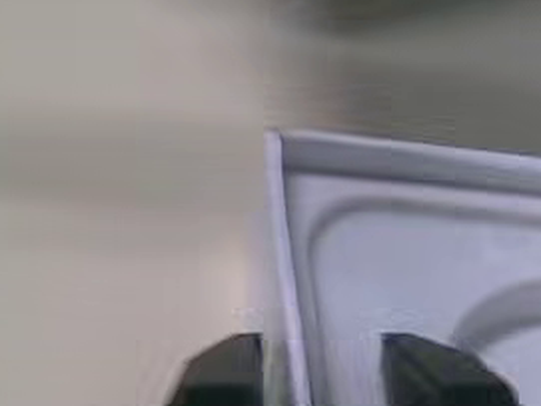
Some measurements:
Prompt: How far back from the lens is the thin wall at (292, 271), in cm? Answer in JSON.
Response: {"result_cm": 11}

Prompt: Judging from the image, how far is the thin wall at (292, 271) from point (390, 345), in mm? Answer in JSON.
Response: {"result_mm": 27}

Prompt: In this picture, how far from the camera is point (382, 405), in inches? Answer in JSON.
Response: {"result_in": 4}

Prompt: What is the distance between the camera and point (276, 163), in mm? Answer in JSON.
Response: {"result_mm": 121}

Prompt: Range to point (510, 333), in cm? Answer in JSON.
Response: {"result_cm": 12}

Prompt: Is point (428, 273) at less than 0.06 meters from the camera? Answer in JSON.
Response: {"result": false}

